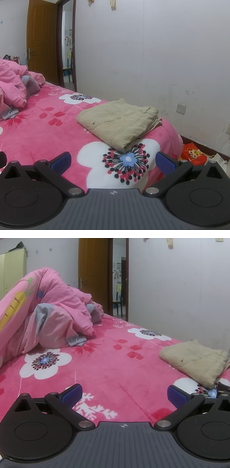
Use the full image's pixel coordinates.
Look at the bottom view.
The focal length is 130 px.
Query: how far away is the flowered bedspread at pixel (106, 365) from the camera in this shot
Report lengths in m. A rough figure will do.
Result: Roughly 0.48 meters.
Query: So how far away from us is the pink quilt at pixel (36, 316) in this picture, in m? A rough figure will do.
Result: Close to 0.53 meters.
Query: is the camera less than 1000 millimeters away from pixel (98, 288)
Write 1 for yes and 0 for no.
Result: 0
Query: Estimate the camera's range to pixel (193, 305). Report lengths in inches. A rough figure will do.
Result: 44 inches from the camera.
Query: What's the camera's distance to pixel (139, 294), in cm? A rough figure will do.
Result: Close to 183 centimeters.
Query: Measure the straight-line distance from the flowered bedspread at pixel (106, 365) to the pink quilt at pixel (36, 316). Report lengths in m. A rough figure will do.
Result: Best guess: 0.41 meters.
